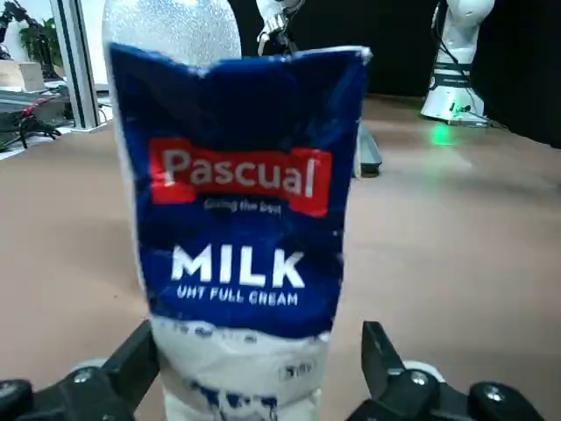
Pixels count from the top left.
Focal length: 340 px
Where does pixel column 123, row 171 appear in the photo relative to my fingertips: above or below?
above
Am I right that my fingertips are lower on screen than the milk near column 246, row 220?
yes
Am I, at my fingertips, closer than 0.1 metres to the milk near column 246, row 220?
yes
